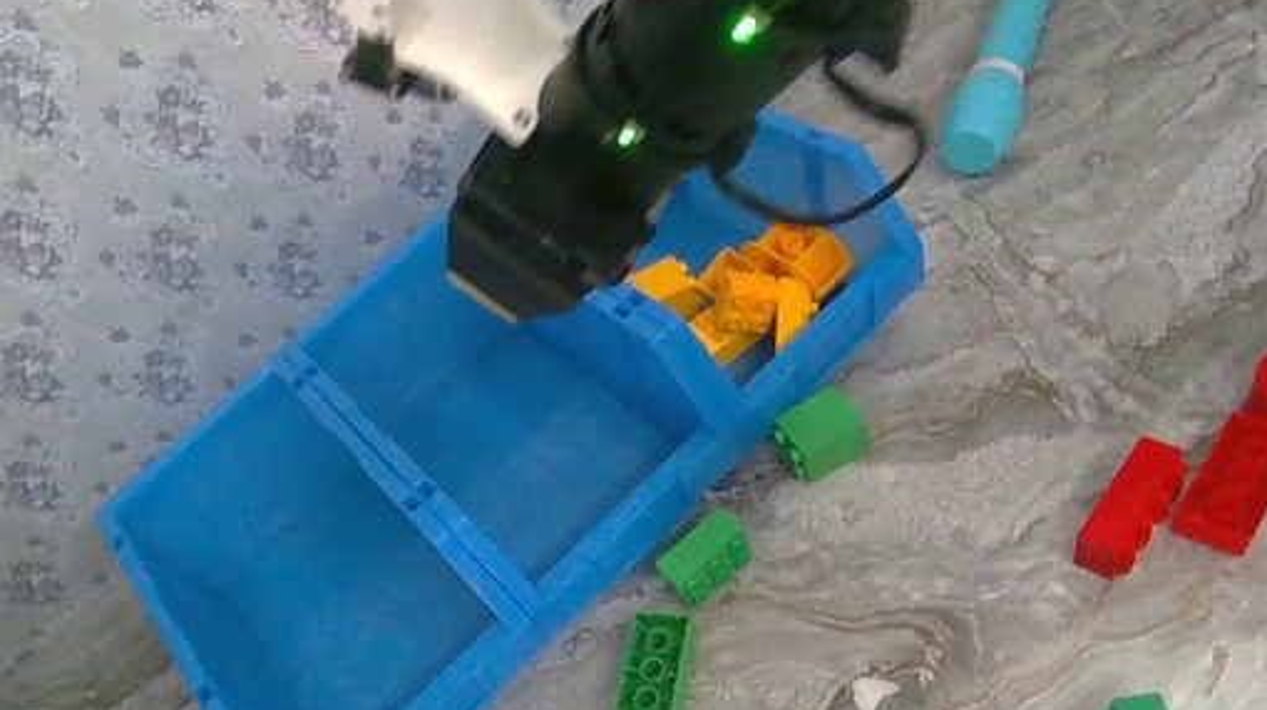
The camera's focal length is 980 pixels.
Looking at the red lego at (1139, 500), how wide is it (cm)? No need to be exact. approximately 3 centimetres
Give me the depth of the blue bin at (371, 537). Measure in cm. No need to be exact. approximately 65 centimetres
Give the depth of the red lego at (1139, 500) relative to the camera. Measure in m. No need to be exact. approximately 0.45 metres
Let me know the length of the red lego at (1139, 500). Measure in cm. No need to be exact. approximately 7 centimetres
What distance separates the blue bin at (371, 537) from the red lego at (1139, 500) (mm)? approximately 438 millimetres
